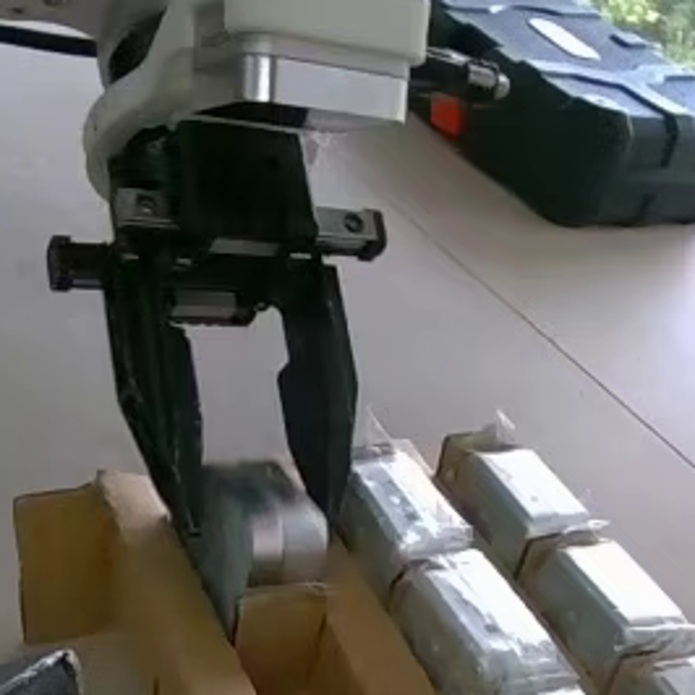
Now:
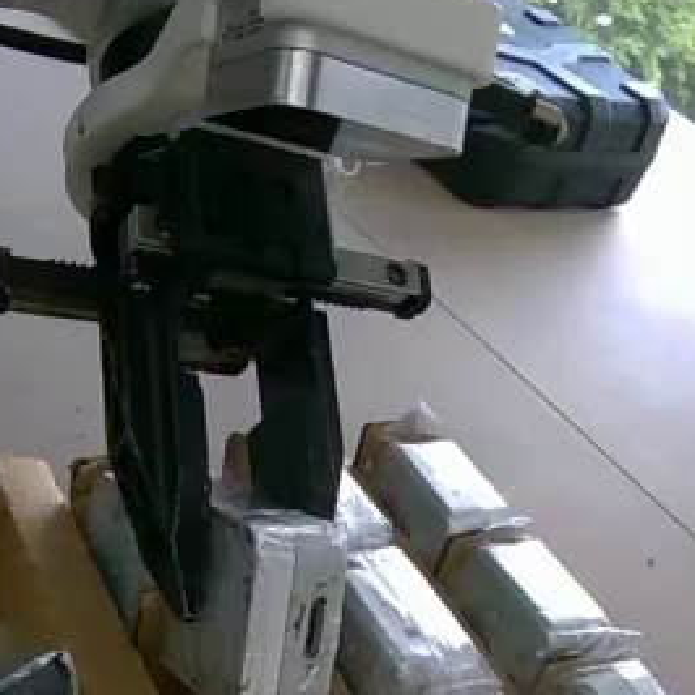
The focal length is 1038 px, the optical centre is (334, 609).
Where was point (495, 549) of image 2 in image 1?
[572, 551]
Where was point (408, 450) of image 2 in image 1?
[488, 459]
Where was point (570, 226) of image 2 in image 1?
[659, 242]
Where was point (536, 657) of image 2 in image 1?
[613, 651]
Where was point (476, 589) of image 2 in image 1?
[555, 589]
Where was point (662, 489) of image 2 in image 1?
out of view
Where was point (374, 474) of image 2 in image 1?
[456, 482]
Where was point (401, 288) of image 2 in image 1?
moved
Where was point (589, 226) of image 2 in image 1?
[677, 241]
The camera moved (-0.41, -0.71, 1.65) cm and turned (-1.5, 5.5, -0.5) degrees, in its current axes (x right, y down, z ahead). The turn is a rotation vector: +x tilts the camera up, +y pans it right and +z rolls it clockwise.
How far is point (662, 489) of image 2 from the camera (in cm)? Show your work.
Same point in image 1: out of view, so can't triangulate
Depth by eye ≈ 41.8 cm
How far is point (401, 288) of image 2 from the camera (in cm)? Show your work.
Same point in image 1: it moved, so can't triangulate
Depth by eye ≈ 26.1 cm
